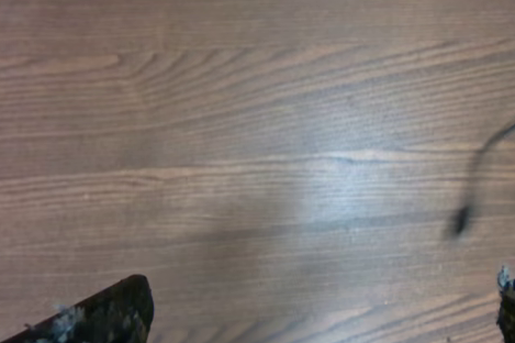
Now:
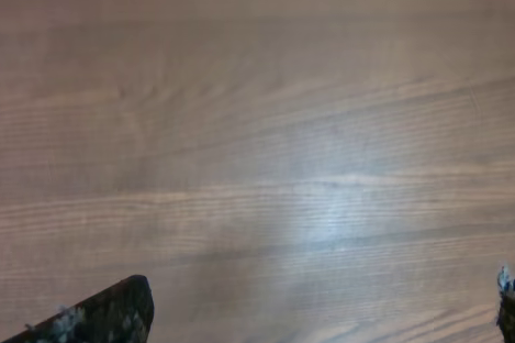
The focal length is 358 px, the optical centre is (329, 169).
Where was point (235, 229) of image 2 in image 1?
[244, 206]
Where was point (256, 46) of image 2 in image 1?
[265, 6]
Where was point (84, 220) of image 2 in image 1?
[86, 196]
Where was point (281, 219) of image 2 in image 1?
[292, 196]
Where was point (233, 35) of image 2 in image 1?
out of view
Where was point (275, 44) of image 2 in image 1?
[285, 4]
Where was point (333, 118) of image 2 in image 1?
[349, 87]
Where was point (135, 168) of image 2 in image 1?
[137, 141]
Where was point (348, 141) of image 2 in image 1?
[365, 113]
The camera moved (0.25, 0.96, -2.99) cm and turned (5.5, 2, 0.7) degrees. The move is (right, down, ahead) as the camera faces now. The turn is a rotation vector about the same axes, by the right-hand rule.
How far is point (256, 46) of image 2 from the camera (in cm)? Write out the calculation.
Same point in image 1: (265, 6)
Lens distortion: small
Corrected for the turn = (265, 6) rotated by (-5.5, -2, -0.7) degrees = (253, 46)
Disparity in x = 253 - 256 = -3 px, too small to triangulate
Depth by eye: about 43.7 cm
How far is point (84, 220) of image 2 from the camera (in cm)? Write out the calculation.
Same point in image 1: (86, 196)
Lens distortion: small
Corrected for the turn = (86, 196) rotated by (-5.5, -2, -0.7) degrees = (65, 235)
Disparity in x = 65 - 84 = -19 px
Pixels from centre = 65 - 329 = -264 px
Depth = (focal length * move right - pixels from centre * move ahead) / disparity = (358 * 0.25 - (-264) * (-2.99)) / (-19) = (89.5 - 789.36) / (-19) = -699.86 / (-19) = 36.8 cm
